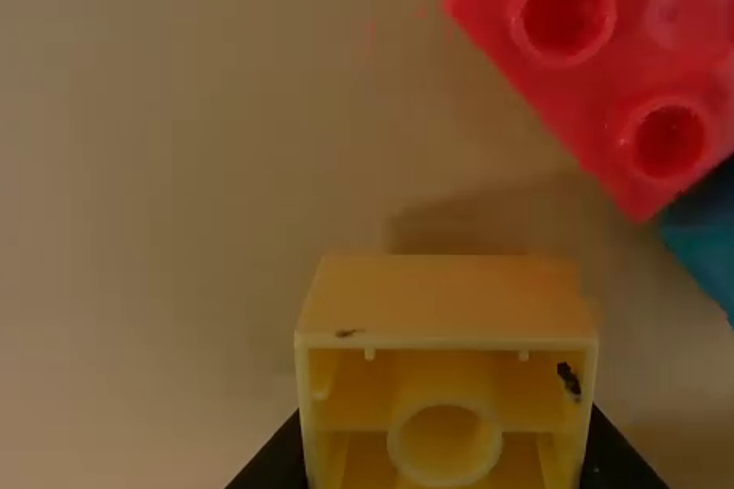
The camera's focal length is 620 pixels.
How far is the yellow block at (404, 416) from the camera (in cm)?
6.9
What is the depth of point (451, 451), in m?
0.074
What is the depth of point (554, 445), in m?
0.079
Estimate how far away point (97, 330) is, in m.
0.096
